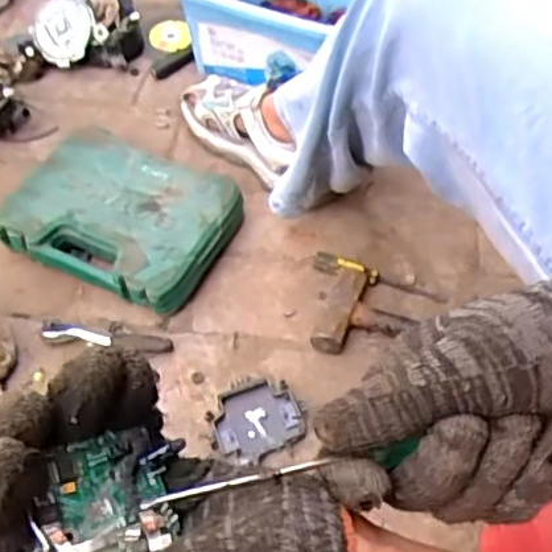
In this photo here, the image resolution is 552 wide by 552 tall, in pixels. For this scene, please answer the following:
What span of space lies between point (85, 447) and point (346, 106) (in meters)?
0.513

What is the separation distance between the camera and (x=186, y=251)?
87.8 cm

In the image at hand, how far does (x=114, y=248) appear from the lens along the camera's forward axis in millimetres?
898

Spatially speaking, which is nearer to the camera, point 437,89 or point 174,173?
point 437,89

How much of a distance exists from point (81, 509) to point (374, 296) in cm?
67.1

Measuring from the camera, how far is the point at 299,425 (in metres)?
0.788

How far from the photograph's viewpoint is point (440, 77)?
1.807 ft

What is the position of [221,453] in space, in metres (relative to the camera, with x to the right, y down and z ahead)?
(-0.057, 0.187, 0.780)

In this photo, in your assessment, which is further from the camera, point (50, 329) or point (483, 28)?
point (50, 329)

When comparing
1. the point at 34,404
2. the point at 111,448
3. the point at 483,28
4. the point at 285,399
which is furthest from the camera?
the point at 285,399

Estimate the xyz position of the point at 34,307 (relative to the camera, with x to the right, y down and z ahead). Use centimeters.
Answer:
(-28.5, 3.9, 91.9)

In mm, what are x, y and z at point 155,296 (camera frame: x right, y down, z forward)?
(-136, 24, 861)

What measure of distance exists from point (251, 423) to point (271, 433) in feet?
0.083

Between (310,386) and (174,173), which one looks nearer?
(310,386)

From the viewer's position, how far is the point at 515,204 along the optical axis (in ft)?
1.777

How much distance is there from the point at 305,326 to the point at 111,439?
0.627 meters

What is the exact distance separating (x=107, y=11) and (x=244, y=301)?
0.528 meters

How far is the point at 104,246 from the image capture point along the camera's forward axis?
91.2 centimetres

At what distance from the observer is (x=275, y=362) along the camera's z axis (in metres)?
0.852

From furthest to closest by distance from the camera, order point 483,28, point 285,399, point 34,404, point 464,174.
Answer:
point 285,399, point 464,174, point 483,28, point 34,404

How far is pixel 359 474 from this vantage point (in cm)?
25.4

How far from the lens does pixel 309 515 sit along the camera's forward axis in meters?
0.242
